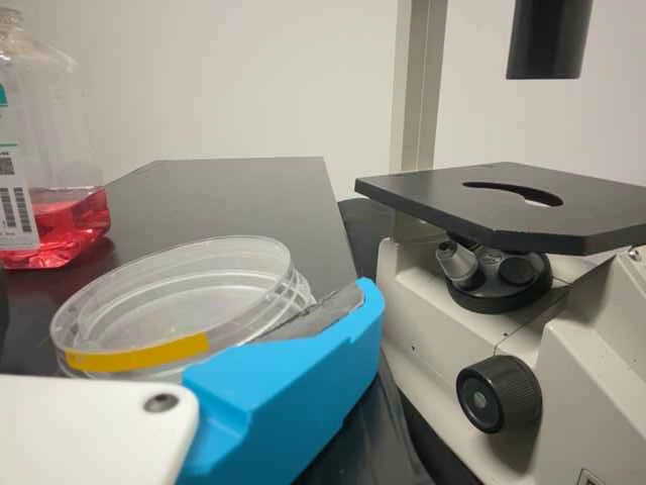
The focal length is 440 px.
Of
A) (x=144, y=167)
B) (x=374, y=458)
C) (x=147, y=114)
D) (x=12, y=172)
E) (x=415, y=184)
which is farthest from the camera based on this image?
(x=147, y=114)

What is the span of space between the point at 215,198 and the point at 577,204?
314mm

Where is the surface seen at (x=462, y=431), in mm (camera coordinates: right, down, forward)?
(106, 144, 336)

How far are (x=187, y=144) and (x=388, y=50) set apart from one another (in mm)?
567

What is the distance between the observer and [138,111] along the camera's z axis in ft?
3.680

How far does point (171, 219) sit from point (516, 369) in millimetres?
288

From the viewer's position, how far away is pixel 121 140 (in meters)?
1.150

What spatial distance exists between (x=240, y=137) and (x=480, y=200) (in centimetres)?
93.8

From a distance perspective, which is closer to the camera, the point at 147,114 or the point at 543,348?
the point at 543,348

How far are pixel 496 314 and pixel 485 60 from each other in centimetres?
93.2

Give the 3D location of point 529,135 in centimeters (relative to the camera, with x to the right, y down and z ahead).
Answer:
(52.8, -27.1, 113.8)

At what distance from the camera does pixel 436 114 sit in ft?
1.467

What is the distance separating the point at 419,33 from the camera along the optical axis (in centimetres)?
41.2

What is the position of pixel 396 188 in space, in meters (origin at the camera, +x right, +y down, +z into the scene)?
(0.058, -0.042, 0.351)

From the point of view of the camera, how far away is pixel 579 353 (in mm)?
255

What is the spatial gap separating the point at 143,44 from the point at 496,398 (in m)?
1.112

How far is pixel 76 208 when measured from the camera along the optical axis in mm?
283

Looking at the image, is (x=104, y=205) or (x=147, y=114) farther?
(x=147, y=114)

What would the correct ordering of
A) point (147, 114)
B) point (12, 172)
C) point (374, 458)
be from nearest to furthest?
1. point (374, 458)
2. point (12, 172)
3. point (147, 114)

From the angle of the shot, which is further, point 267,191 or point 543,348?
point 267,191

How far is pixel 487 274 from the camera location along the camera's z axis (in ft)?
1.121

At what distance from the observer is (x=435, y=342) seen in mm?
372

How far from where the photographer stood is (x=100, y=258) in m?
0.296
